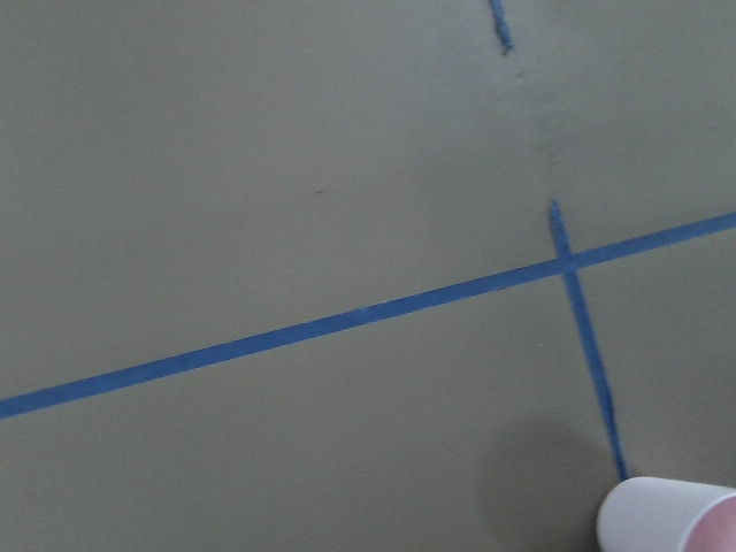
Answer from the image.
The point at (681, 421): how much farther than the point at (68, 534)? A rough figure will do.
6 cm
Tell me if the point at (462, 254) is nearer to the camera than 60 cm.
Yes
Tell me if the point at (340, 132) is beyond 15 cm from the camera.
Yes
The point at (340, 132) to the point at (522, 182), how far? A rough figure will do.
12 cm
